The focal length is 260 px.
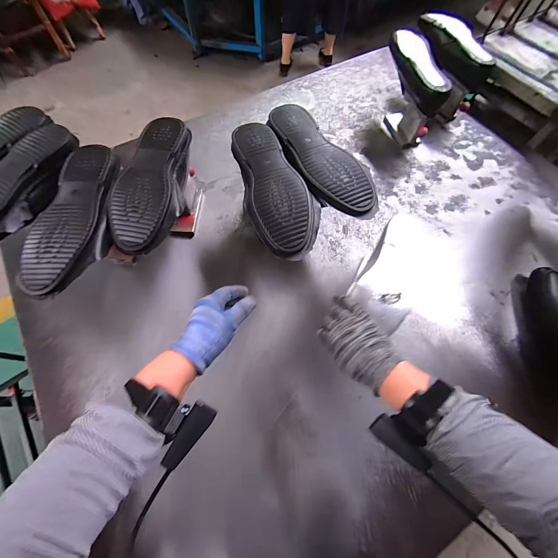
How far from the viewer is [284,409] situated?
529 millimetres

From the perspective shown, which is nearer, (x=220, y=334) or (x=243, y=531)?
(x=220, y=334)

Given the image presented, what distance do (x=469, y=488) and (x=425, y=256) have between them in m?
0.505

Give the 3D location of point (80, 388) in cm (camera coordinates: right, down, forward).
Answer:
(-40.0, 22.1, 53.0)

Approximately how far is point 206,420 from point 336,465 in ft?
1.059

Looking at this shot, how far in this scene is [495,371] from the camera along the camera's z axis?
566 mm

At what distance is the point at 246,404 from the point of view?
1.742 ft

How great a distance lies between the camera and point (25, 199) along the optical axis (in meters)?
0.500

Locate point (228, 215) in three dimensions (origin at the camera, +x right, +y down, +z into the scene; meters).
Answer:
(-0.132, -0.166, 0.691)

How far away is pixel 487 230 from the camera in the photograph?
68.3 centimetres

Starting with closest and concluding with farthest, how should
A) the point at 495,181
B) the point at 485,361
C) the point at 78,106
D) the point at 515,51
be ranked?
the point at 485,361, the point at 495,181, the point at 515,51, the point at 78,106

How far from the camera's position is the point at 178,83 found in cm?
204.7

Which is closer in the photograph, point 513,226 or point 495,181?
point 513,226

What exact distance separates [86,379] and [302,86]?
1.079m

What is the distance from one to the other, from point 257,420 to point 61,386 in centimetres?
40.7

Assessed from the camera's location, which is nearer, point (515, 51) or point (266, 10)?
point (515, 51)

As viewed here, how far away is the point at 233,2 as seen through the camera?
2.005 m

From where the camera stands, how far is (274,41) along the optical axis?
2080 mm

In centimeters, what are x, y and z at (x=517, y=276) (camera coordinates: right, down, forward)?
(57.5, -0.7, 63.6)

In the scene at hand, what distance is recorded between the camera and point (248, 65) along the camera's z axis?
7.171ft

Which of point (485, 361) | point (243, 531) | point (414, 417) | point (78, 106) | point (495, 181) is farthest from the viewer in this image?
point (78, 106)

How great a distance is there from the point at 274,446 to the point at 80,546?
0.344 metres

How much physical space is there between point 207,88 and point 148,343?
226.2 centimetres
